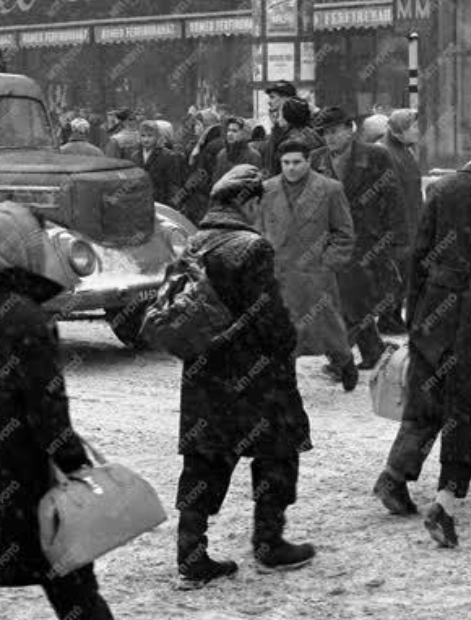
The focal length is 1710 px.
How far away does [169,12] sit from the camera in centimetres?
3496

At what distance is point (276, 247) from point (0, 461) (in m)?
5.99

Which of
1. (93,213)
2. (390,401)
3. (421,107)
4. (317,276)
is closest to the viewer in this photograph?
(390,401)

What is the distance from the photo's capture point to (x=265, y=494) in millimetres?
7108

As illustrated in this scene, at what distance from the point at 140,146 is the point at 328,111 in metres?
5.72

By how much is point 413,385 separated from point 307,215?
3090 millimetres

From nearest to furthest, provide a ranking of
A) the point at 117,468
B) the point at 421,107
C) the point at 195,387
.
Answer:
the point at 117,468, the point at 195,387, the point at 421,107

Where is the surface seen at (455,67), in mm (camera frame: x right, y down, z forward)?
(4039, -4460, 31585)

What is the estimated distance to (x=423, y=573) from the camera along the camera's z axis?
23.4ft

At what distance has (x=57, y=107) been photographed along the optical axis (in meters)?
36.7

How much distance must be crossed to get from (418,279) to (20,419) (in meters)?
3.48

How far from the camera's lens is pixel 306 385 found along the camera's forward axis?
38.7 feet

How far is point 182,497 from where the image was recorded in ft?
23.2

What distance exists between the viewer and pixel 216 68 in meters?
34.3

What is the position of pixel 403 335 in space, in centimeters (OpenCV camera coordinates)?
(134, 20, 1384)

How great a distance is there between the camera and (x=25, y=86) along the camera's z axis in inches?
563

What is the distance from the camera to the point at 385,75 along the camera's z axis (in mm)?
31967

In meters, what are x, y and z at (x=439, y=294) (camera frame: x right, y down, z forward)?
(0.93, -0.07, 7.96)

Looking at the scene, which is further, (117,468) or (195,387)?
(195,387)

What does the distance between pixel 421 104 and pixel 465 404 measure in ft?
81.3

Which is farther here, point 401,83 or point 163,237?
point 401,83

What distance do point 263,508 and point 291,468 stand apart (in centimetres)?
25

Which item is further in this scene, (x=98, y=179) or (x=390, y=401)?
(x=98, y=179)
